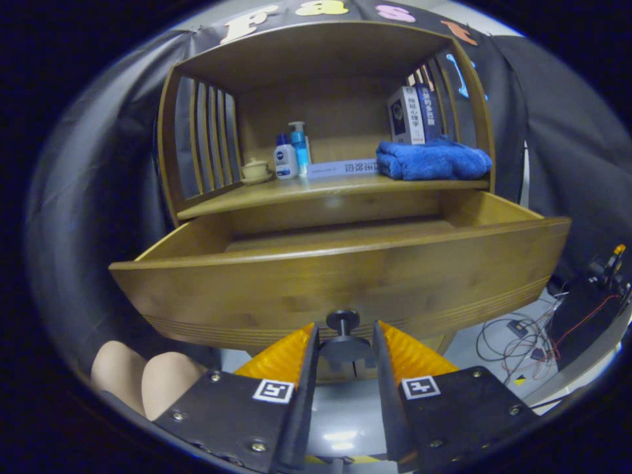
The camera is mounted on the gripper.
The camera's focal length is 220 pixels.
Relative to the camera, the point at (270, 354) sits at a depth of 10.0 centimetres.
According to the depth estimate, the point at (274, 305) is 16.8 centimetres from the camera.
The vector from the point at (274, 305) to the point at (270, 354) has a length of 6.9 centimetres.
